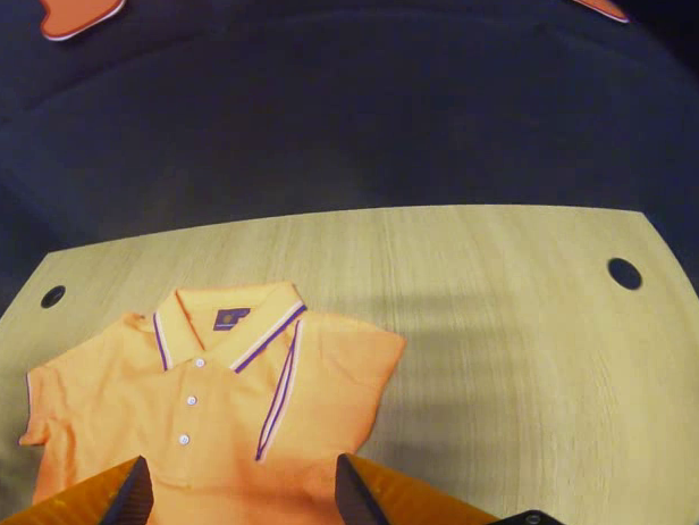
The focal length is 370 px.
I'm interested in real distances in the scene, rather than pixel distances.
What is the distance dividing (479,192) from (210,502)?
451 millimetres

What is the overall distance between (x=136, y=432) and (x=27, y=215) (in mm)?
509

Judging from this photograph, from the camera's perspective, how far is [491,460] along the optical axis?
0.20m

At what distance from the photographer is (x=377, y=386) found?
9.84 inches

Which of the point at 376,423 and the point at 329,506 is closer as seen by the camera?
the point at 329,506

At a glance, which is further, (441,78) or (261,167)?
(261,167)

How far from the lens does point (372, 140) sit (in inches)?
15.11

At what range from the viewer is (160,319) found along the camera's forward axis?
34.5cm

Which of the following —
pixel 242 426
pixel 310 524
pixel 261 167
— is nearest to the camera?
pixel 310 524

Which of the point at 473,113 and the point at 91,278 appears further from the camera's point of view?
the point at 91,278

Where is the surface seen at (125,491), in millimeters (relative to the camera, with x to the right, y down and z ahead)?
(-70, 88, 82)

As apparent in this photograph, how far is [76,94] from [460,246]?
0.48 meters

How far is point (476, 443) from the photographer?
0.21m

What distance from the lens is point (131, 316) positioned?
348 mm

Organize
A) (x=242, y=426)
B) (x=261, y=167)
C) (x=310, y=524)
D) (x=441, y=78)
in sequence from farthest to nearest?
(x=261, y=167) → (x=441, y=78) → (x=242, y=426) → (x=310, y=524)

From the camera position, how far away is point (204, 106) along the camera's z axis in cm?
34.5

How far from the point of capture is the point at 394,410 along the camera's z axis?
0.795ft

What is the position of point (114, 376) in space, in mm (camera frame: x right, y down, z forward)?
(-231, 128, 289)

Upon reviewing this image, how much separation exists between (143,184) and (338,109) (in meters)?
0.28

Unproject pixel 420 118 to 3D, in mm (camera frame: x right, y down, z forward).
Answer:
(86, -172, 359)

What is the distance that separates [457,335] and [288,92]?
0.30 m

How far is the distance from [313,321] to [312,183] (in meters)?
0.21

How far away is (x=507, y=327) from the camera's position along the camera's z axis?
0.955 feet
